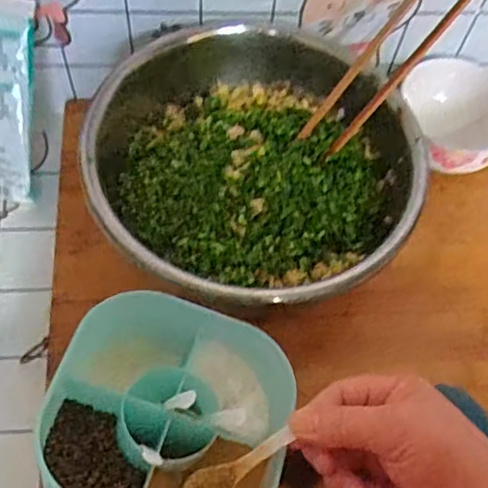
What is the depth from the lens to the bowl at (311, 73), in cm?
49.6
